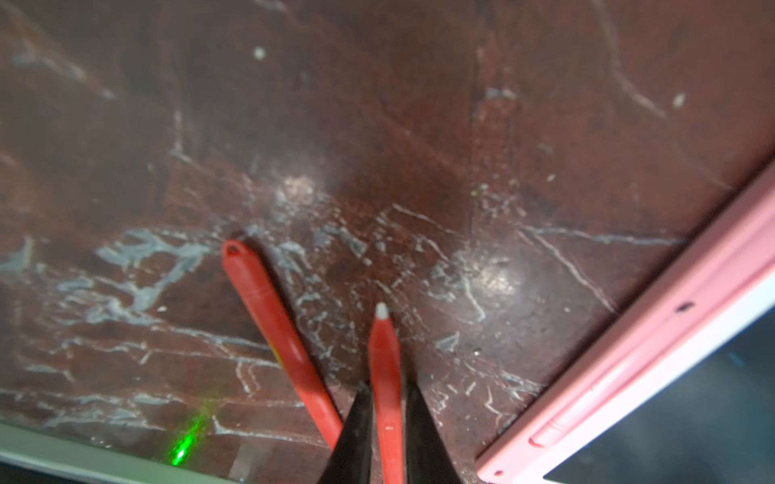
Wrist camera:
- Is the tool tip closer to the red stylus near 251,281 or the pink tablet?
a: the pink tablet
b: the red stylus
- b
